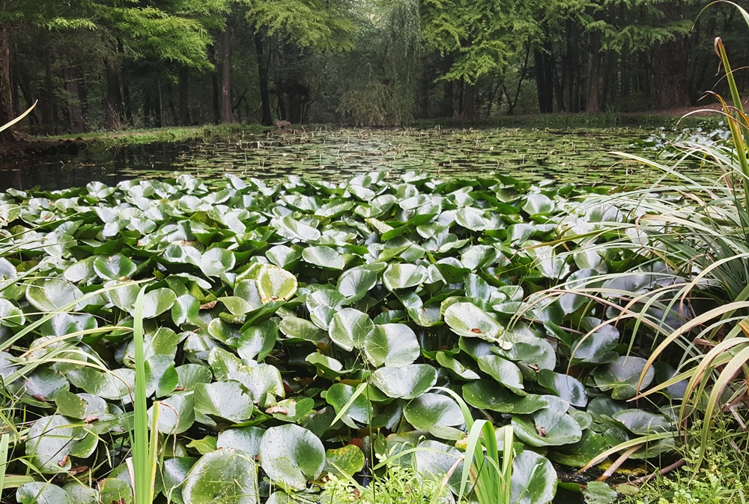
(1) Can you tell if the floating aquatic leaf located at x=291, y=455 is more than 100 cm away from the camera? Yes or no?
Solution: yes
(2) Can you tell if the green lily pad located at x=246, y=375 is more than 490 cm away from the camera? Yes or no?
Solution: no
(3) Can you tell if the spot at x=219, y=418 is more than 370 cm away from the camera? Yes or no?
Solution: no
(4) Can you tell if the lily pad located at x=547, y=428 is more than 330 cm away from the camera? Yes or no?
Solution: no
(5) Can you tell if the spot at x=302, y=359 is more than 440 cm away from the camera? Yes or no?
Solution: no
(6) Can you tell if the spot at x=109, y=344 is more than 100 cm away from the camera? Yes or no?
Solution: yes
